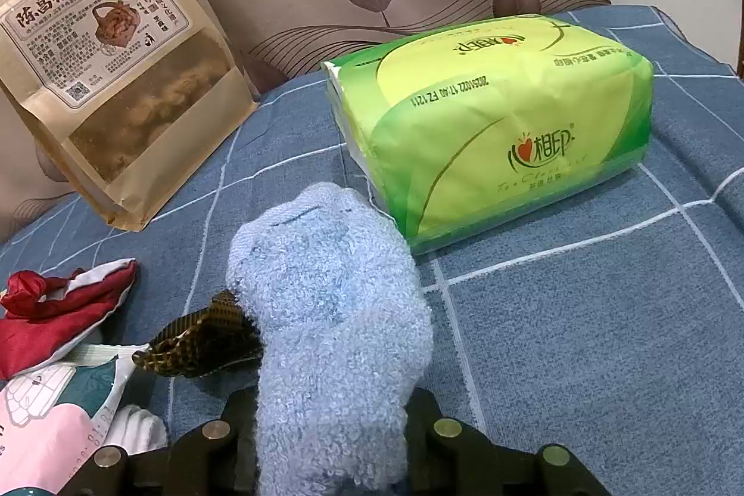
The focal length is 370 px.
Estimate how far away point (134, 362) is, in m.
0.124
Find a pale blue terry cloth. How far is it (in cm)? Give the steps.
Position in the image: (333, 326)
Edge pixels: (258, 373), (433, 348)
Apparent size = √((433 − 258)² + (373 − 348)²) = 177 px
Real size ≈ 4.7 cm
Distance from the camera = focal length × real size / apparent size = 370 × 4.7 / 177 = 9.8 cm
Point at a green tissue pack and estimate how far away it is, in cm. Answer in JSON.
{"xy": [501, 129], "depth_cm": 11.1}
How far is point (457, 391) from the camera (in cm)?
11.1
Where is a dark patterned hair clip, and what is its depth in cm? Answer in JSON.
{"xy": [202, 344], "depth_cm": 10.7}
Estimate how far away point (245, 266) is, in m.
0.114
